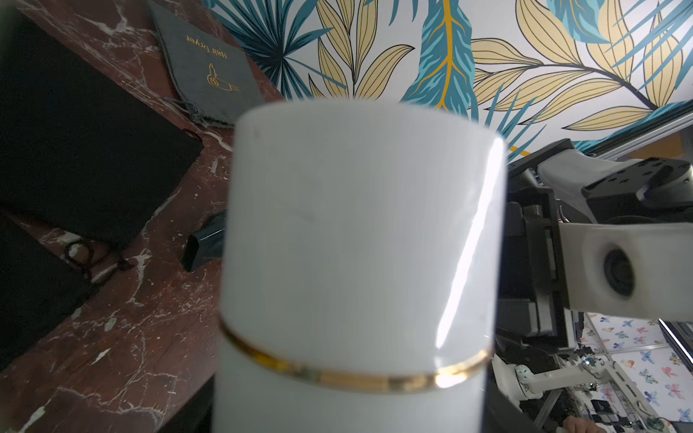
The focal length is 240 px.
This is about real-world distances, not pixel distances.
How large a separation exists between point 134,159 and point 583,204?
0.528m

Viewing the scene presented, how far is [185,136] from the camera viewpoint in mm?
397

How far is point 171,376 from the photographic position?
0.916 feet

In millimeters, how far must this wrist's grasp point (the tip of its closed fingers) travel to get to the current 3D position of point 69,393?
302

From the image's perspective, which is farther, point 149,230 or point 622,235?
point 149,230

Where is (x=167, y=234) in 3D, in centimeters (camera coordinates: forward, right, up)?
(33.5, -24.6, -2.4)

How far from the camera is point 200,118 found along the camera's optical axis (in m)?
0.434

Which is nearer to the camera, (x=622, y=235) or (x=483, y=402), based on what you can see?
(x=483, y=402)

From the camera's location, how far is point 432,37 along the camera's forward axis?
1.961ft

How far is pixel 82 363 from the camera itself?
0.773 feet

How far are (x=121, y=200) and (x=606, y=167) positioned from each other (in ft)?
1.801

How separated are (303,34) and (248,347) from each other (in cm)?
77.7

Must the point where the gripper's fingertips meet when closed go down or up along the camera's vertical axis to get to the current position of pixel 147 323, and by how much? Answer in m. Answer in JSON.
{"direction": "down", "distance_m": 0.067}

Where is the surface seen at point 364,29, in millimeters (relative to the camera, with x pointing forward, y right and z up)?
(617, 48, 443)

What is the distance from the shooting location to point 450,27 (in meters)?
0.580

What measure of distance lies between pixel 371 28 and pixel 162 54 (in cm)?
46.5

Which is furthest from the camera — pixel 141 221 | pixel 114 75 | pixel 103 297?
pixel 114 75

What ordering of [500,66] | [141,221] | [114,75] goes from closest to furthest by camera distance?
[141,221], [114,75], [500,66]

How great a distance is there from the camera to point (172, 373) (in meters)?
0.280

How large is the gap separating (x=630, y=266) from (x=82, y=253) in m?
0.432

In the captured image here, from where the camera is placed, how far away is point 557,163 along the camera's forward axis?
345mm

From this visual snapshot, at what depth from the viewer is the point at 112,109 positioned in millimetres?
337

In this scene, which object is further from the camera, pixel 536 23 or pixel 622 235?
pixel 536 23

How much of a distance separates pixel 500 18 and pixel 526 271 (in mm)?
650

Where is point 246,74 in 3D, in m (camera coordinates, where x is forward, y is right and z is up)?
(0.594, -0.243, 0.323)

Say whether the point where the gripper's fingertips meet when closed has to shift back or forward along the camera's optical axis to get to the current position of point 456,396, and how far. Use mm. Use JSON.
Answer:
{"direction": "back", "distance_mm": 43}

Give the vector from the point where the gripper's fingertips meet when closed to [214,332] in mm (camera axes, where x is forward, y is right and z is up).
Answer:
(234, -178, -98)
